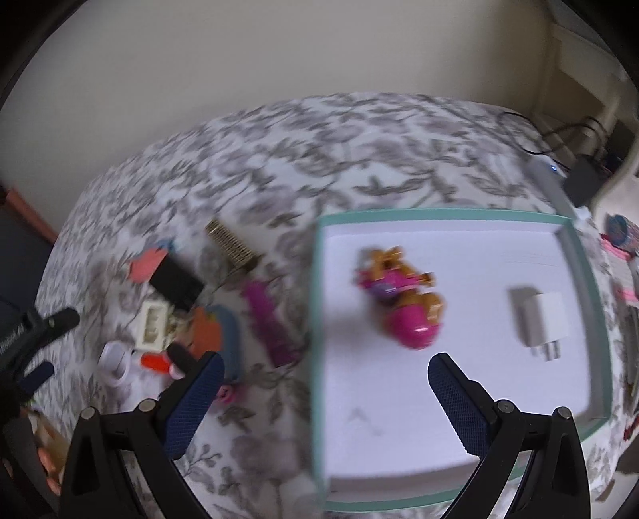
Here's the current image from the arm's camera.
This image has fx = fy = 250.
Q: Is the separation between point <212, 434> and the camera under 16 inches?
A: Yes.
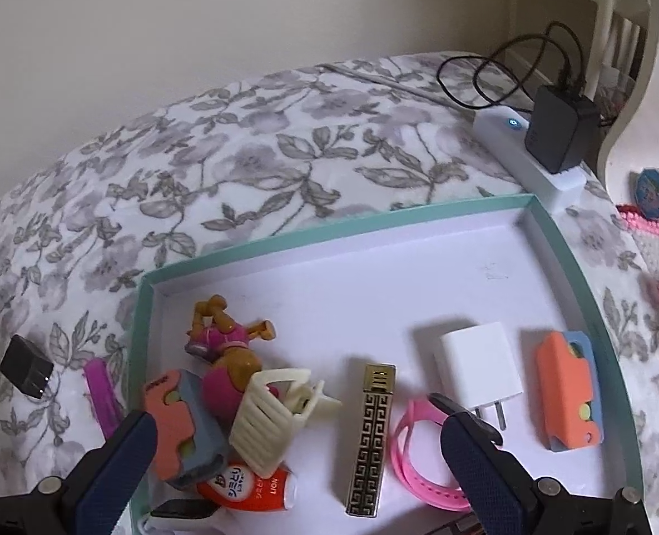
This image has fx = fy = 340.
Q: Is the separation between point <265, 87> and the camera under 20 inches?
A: Yes.
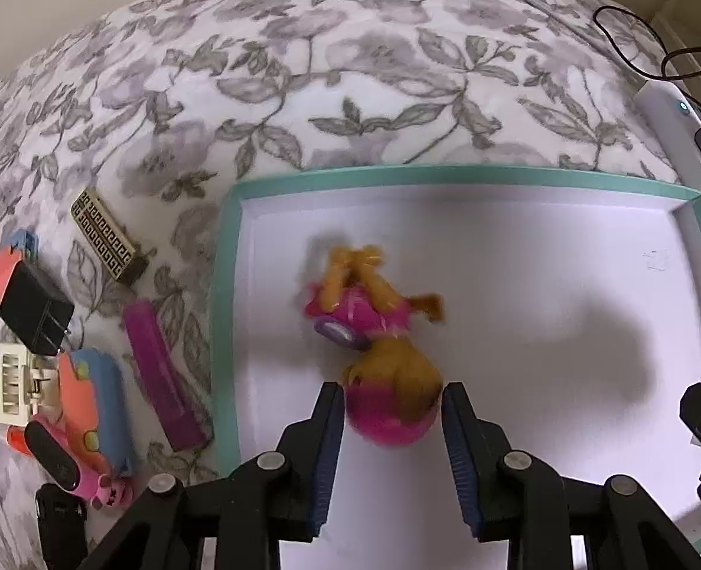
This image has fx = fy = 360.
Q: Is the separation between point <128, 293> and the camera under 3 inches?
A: No.
